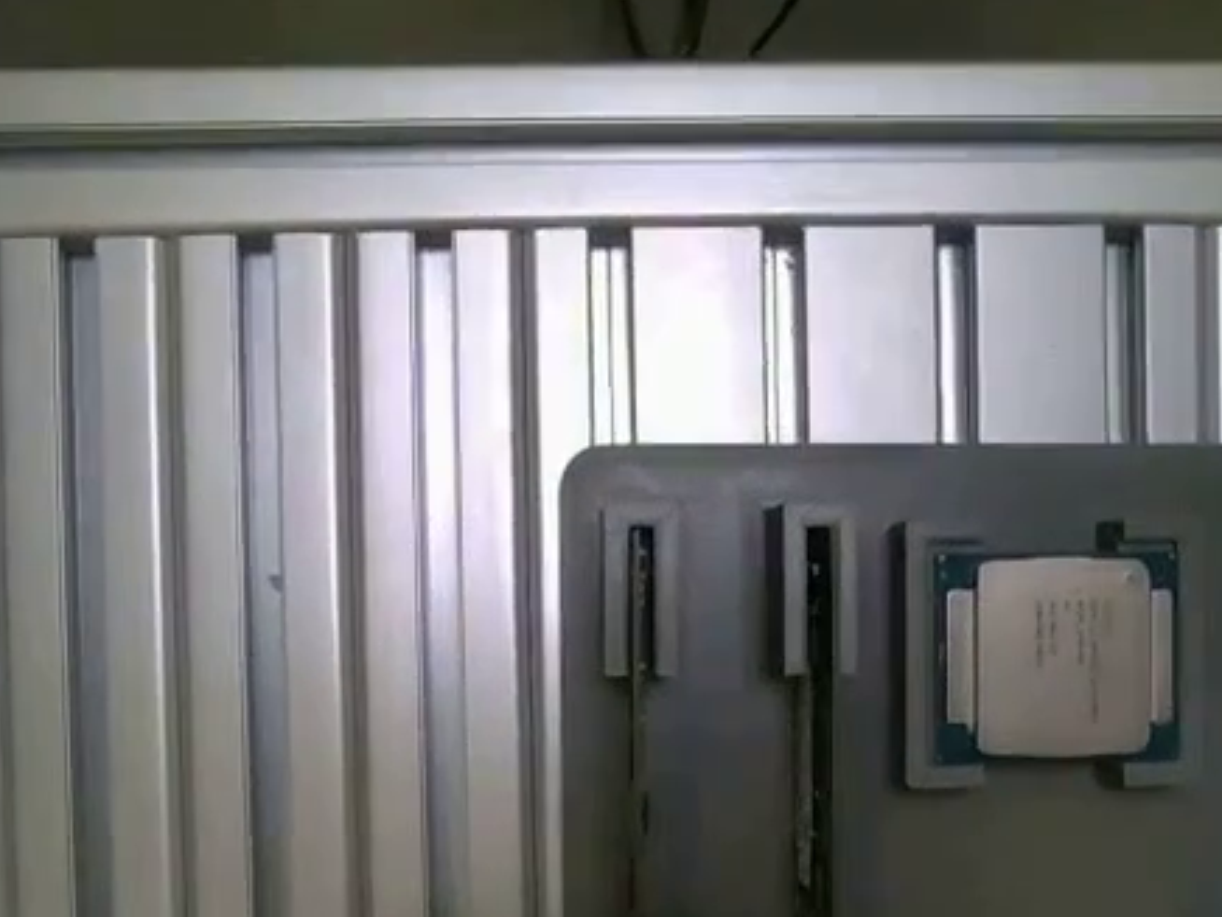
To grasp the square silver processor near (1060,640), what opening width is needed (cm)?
Around 4.9 centimetres.
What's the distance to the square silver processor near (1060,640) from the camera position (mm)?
Around 232 millimetres.
